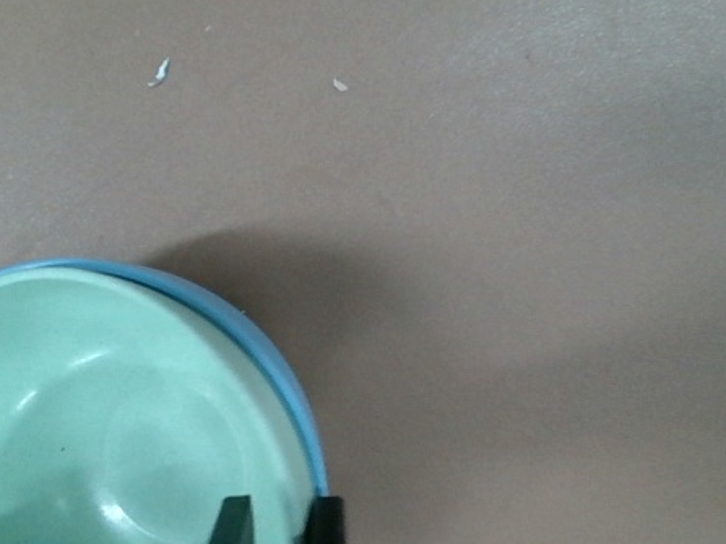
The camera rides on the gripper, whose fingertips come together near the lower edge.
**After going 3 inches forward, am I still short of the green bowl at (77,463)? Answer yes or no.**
no

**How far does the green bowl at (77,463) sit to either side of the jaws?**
2.8 inches left to line up with the green bowl at (77,463).

